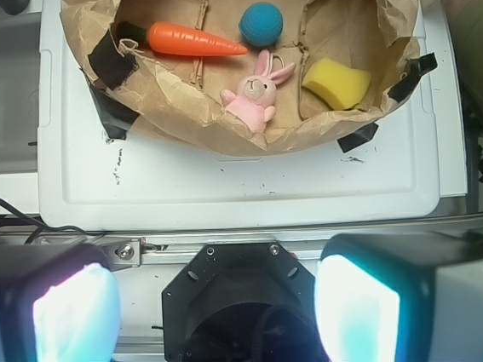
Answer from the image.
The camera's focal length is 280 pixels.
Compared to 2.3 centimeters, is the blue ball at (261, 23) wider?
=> Yes.
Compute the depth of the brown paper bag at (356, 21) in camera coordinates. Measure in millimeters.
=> 271
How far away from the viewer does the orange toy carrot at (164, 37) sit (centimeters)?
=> 26.1
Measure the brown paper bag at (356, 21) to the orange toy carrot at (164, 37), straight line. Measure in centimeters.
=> 19.2
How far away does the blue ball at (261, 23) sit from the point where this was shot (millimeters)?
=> 258
